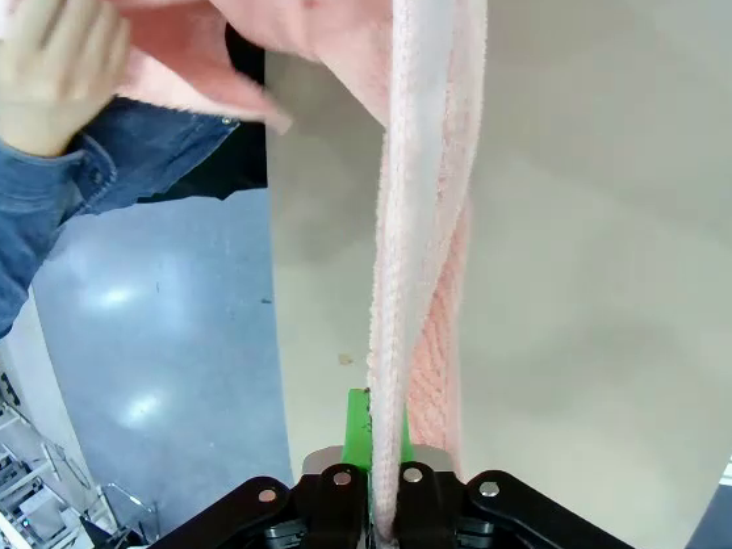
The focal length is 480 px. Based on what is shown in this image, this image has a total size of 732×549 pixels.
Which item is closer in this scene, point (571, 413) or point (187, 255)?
point (571, 413)

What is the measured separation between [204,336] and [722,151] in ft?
6.611

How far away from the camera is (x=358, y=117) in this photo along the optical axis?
0.492 meters

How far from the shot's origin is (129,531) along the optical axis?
3002 mm

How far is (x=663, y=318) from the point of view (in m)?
0.416

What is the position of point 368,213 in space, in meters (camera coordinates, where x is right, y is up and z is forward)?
(0.003, 0.067, 0.522)

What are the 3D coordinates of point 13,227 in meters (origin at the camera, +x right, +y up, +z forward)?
(-0.273, 0.038, 0.298)

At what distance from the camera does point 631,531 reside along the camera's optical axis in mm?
492

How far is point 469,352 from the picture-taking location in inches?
20.42

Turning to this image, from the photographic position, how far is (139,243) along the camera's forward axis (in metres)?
2.041

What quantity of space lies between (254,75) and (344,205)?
7.56 inches

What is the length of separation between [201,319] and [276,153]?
1.611 meters

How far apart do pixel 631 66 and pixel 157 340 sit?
2292 mm

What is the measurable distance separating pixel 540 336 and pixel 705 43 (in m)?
0.347

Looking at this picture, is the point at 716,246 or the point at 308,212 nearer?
the point at 716,246

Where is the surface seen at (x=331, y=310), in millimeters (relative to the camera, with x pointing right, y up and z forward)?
(-42, -44, 580)

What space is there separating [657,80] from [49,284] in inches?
126.13

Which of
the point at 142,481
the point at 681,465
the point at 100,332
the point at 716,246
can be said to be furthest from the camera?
the point at 142,481

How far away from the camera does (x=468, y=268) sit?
1.614 ft

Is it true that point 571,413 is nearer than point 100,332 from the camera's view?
Yes

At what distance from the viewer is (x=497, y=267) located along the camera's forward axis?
1.569ft

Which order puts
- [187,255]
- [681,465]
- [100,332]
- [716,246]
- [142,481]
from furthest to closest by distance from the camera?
[142,481]
[100,332]
[187,255]
[681,465]
[716,246]

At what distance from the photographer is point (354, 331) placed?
575 millimetres
